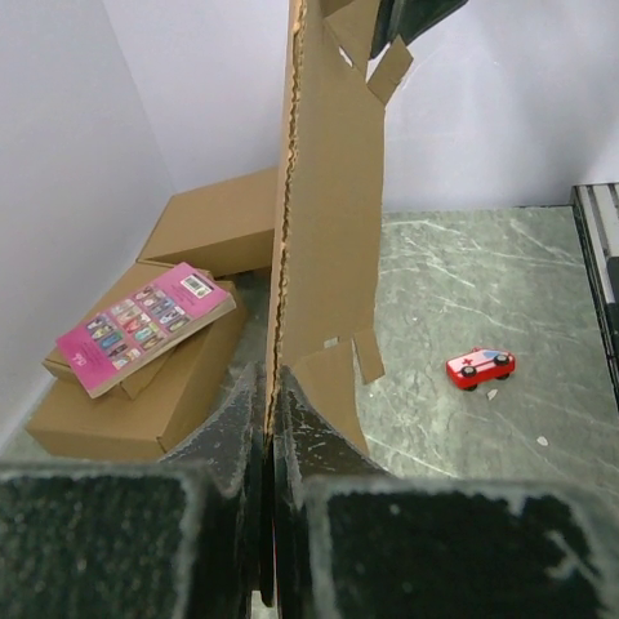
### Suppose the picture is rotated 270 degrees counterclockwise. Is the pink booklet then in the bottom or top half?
Top

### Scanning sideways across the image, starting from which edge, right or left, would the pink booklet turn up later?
Right

